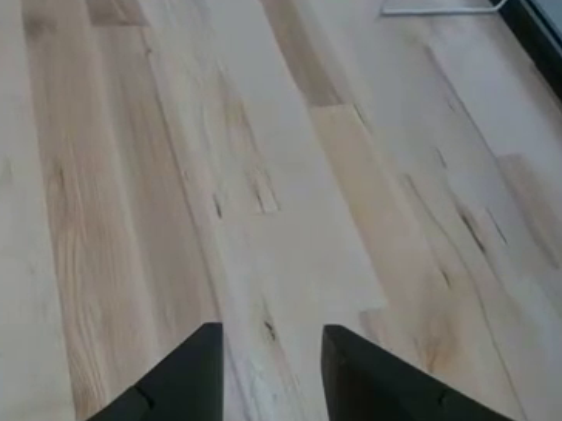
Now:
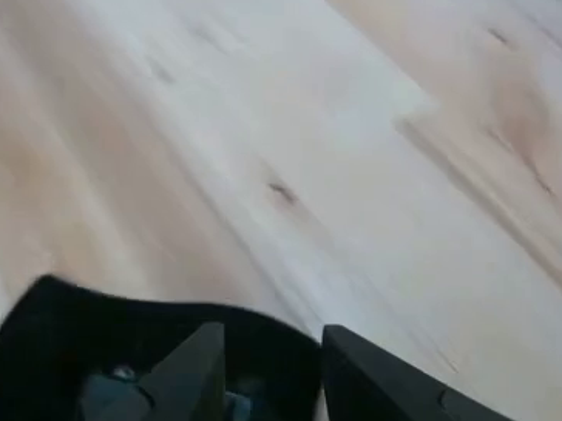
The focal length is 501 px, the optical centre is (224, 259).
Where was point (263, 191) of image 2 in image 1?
[259, 326]
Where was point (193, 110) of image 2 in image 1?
[232, 248]
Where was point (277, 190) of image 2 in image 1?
[267, 327]
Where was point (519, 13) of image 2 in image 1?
[463, 265]
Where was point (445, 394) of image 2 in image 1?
on the gripper
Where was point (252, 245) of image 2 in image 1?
[238, 360]
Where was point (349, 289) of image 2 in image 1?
[289, 413]
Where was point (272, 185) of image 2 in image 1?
[266, 323]
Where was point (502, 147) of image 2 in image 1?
[418, 354]
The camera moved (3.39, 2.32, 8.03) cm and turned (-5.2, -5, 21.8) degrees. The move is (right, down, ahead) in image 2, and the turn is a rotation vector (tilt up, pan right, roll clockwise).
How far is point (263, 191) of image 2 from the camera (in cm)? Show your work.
Same point in image 1: (259, 326)
Lens distortion: small
Corrected for the turn = (259, 326) rotated by (5.2, 5, -21.8) degrees = (316, 256)
Parallax in y = 256 − 191 = 65 px
Pixels from centre = 256 − 259 = -3 px
Depth = (focal length × move down − pixels from centre × move ahead) ÷ parallax = (501 × 2.32 − (-3) × 8.03) ÷ 65 = (1162.32 − (-24.09)) ÷ 65 = 1186.41 ÷ 65 = 18.3 cm
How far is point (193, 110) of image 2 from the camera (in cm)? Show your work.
Same point in image 1: (232, 248)
Lens distortion: small
Corrected for the turn = (232, 248) rotated by (5.2, 5, -21.8) degrees = (262, 193)
Parallax in y = 193 − 110 = 83 px
Pixels from centre = 193 − 259 = -66 px
Depth = (focal length × move down − pixels from centre × move ahead) ÷ parallax = (501 × 2.32 − (-66) × 8.03) ÷ 83 = (1162.32 − (-529.98)) ÷ 83 = 1692.3 ÷ 83 = 20.4 cm
